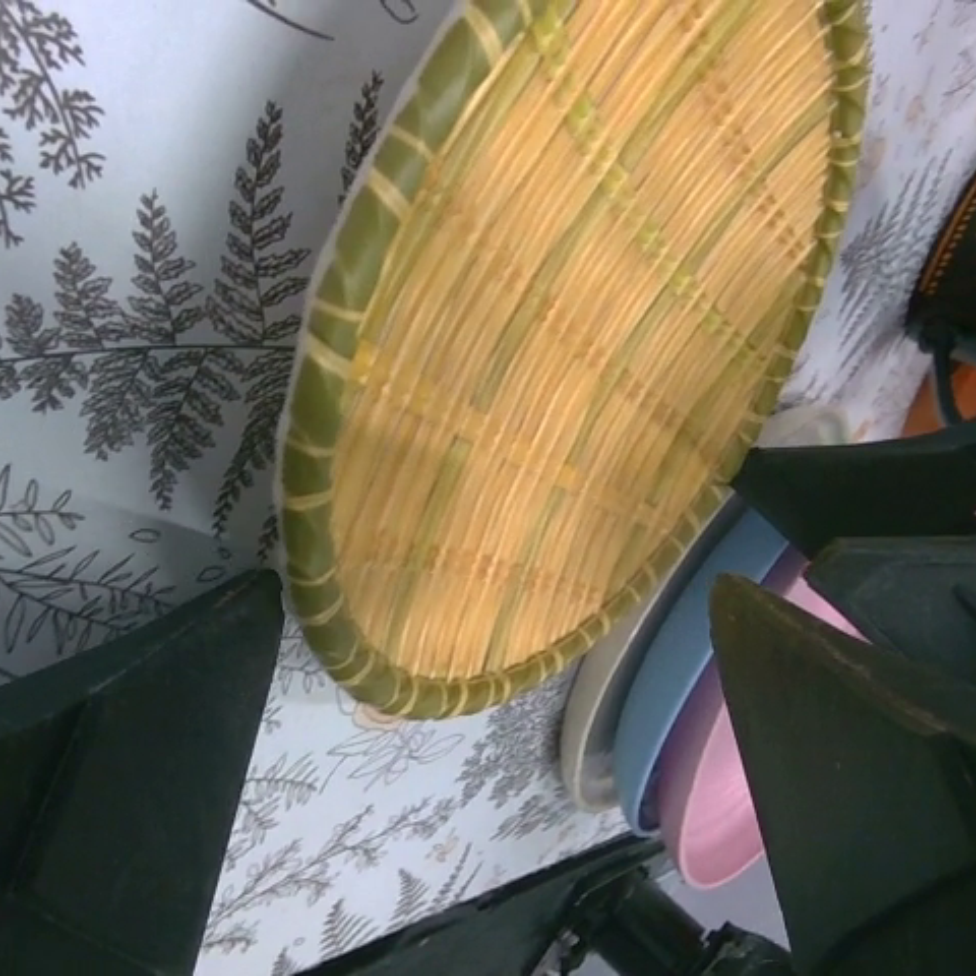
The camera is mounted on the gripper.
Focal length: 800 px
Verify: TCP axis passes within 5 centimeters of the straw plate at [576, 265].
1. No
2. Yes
2
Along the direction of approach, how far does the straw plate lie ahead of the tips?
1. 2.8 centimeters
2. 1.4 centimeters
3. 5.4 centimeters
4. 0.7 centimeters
3
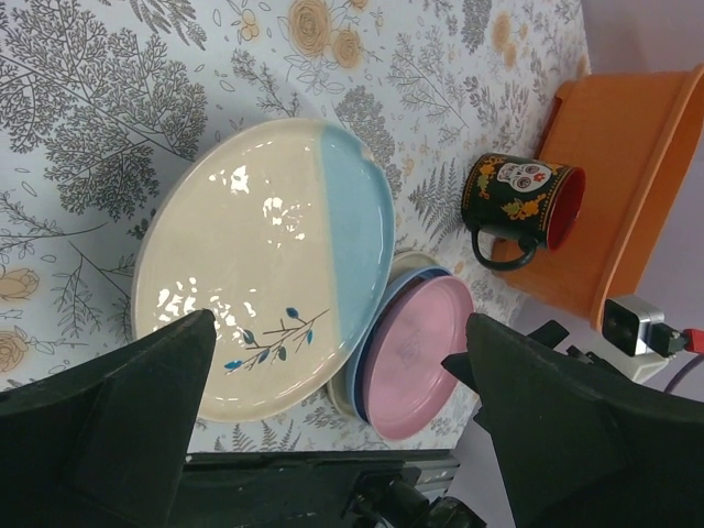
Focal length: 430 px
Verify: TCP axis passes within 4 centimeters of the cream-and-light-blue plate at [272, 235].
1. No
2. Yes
1
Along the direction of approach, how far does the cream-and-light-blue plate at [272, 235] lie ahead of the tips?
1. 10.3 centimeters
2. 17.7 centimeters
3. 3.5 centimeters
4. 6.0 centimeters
1
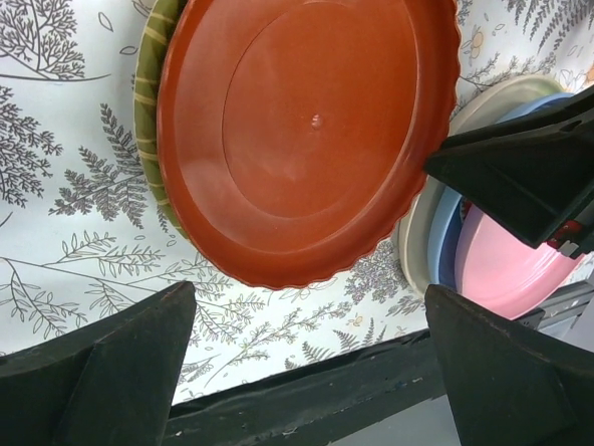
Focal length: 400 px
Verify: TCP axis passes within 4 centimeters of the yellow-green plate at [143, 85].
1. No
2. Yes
1
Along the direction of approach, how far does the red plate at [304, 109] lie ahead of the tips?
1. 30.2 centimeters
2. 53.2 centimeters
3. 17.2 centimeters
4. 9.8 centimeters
4
